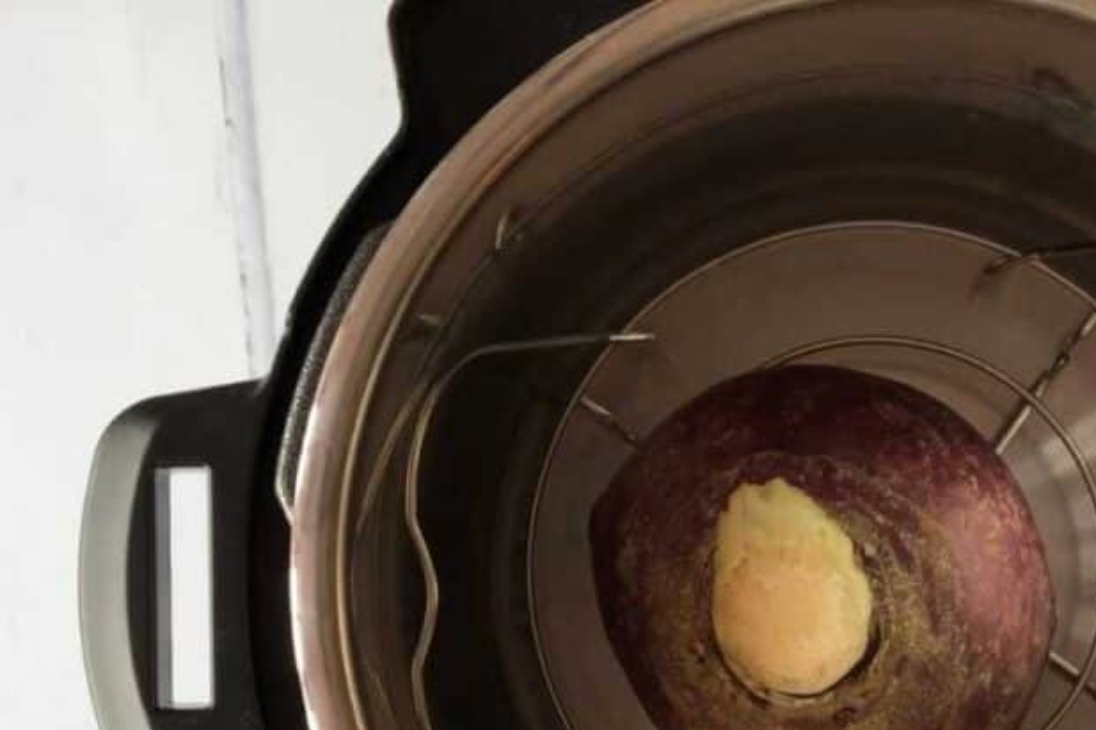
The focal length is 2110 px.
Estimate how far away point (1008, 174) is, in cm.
42.1
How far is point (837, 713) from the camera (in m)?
0.44
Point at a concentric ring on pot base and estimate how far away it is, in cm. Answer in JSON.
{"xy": [1064, 485], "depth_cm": 45.4}
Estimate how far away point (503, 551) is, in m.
0.42
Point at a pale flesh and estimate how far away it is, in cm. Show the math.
Position in the image: (789, 592)
Edge pixels: (761, 484), (812, 693)
Span in the image = √((812 − 761)² + (693 − 484)²) = 215 px
Physical span ≈ 4.4 cm
Depth = focal length × physical span / span in the image = 2110 × 4.4 / 215 = 43.2 cm
